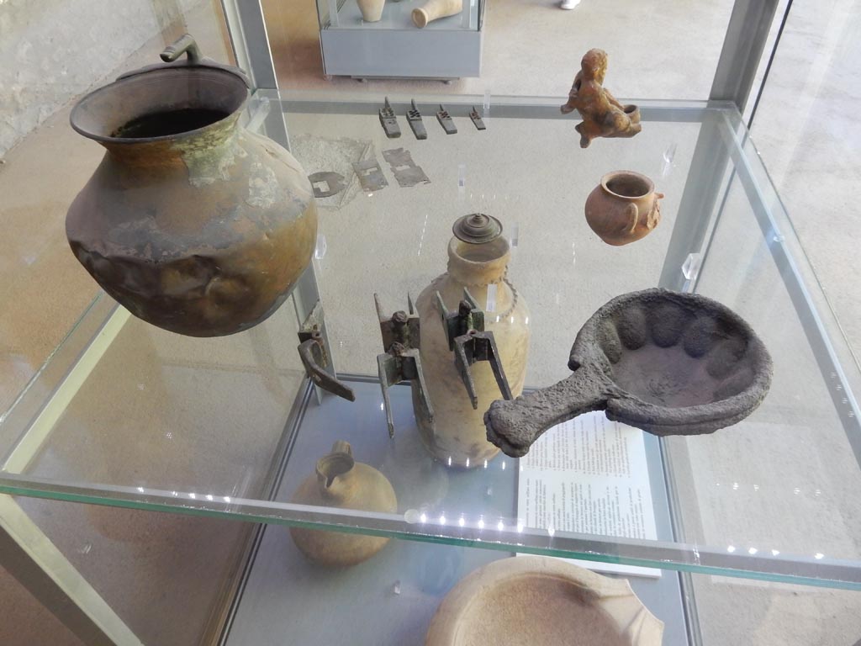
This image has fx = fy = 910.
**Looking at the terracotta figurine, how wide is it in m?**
0.084 m

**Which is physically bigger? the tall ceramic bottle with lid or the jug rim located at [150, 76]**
the tall ceramic bottle with lid

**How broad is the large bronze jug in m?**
0.199 m

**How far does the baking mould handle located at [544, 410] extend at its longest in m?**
0.108 m

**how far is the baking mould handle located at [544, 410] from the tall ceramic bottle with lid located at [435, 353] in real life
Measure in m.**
0.236 m

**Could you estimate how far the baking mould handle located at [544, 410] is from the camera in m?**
0.734 m

